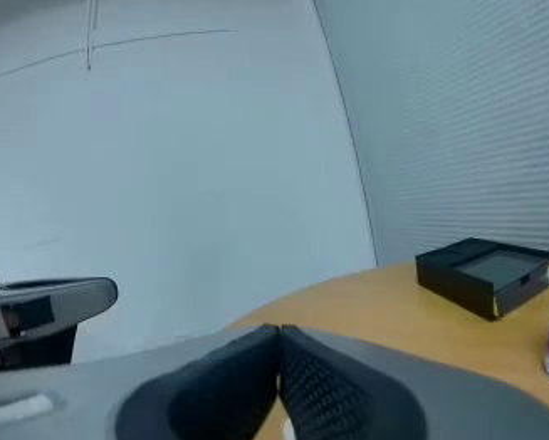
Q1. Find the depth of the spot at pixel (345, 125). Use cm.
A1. 127.9 cm.

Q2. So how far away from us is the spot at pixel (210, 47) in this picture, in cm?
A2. Its depth is about 133.5 cm.

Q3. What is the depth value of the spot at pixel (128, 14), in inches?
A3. Approximately 46.9 in.

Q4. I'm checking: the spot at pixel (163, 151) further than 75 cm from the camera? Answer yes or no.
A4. yes

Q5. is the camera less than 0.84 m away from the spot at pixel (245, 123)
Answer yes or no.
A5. no

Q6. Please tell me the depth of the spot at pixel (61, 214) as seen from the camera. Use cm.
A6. 115.9 cm.

